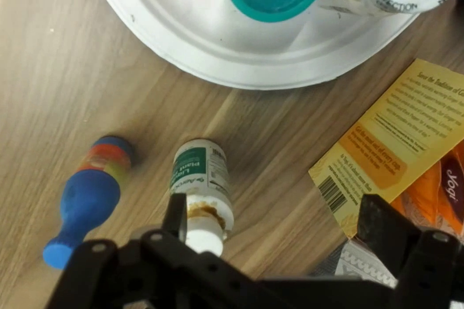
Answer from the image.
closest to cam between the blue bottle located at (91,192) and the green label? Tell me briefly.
The blue bottle, by the look of it.
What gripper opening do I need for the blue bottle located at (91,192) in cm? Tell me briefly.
Close to 3.1 cm.
